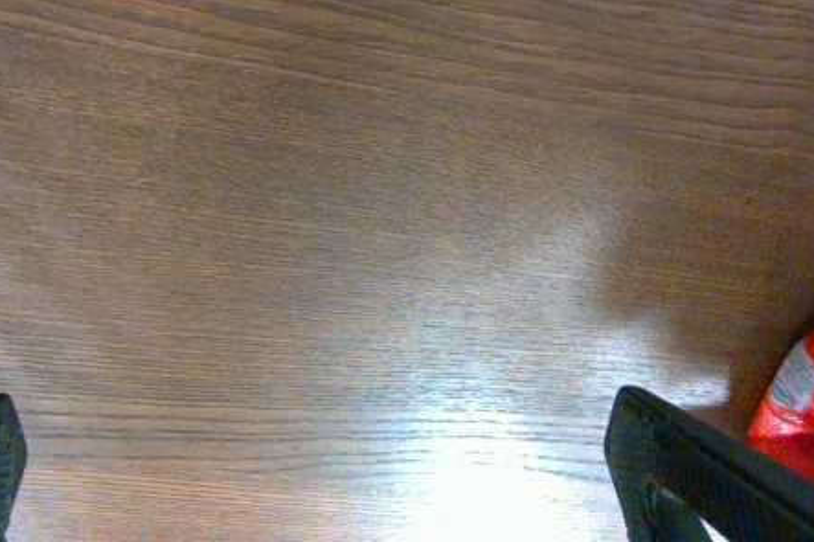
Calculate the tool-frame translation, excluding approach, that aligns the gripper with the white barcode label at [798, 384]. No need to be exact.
0.20 meters right, then 0.10 meters down
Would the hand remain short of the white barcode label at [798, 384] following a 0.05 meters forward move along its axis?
yes
